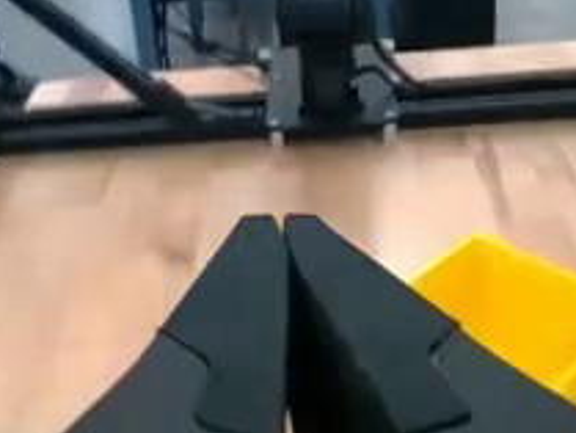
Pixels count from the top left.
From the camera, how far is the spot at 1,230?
About 782 mm.
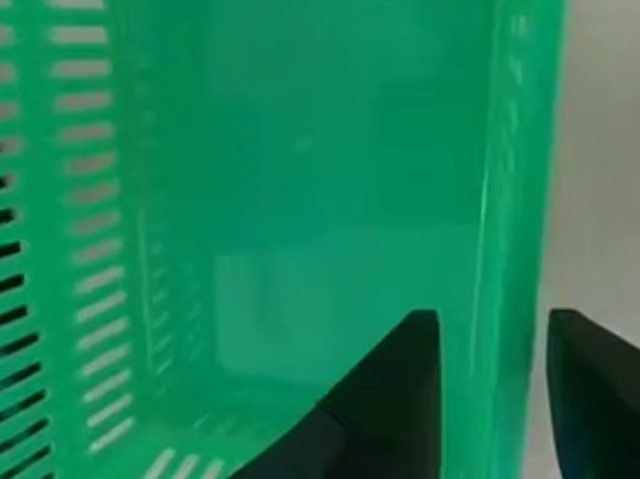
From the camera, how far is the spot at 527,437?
About 171 mm.
